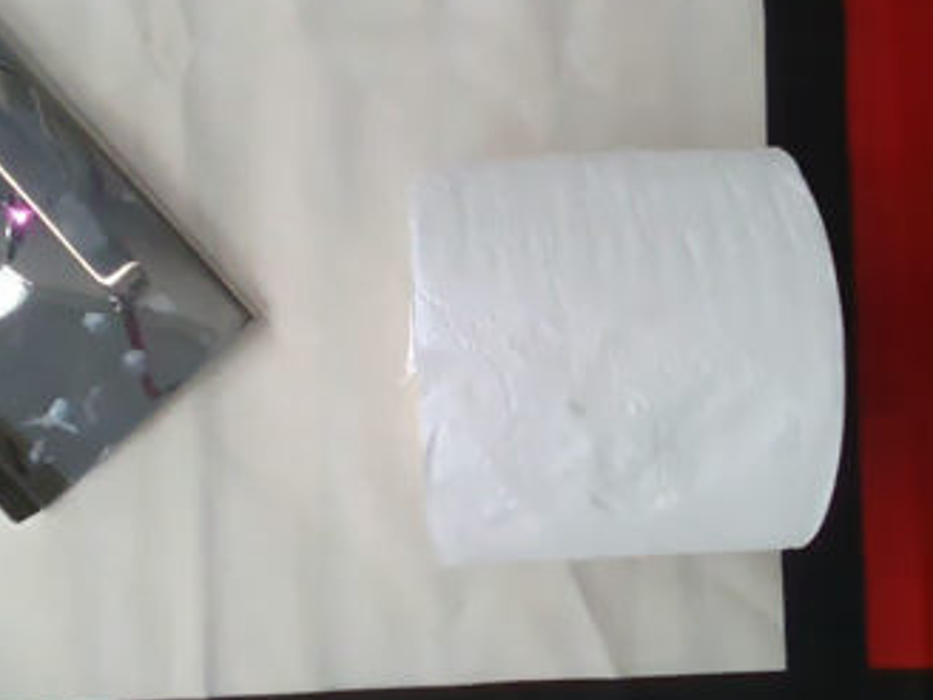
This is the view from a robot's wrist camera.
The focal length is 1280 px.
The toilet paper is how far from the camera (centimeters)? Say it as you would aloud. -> thirty-two centimetres
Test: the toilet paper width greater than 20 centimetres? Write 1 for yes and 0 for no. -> 0
